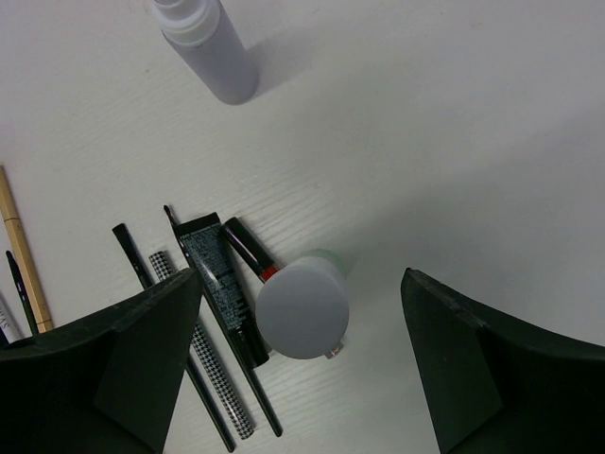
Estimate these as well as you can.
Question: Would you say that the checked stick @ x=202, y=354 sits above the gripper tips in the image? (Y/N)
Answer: N.

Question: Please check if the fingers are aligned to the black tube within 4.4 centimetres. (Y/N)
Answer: N.

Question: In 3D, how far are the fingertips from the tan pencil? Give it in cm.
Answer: 21.0 centimetres.

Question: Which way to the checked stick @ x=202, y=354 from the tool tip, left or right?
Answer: Left.

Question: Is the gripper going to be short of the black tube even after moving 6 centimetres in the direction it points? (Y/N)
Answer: N.

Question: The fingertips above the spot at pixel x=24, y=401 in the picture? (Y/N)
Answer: Y.

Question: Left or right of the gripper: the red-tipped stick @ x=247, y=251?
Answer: Left.

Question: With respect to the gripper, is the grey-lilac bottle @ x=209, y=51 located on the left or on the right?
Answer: Left.

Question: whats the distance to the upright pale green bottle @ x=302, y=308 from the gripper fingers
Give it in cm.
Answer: 3.6 centimetres.

